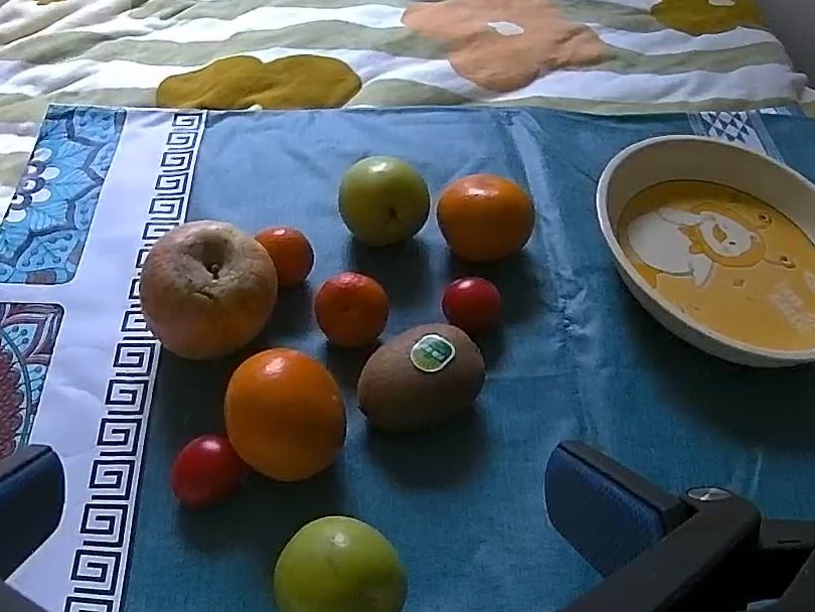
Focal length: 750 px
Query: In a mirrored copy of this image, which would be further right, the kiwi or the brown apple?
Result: The brown apple
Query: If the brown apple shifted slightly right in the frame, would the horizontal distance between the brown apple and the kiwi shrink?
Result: Yes
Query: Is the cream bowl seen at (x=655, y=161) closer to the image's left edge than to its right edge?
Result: No
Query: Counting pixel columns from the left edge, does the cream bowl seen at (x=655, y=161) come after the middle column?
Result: Yes
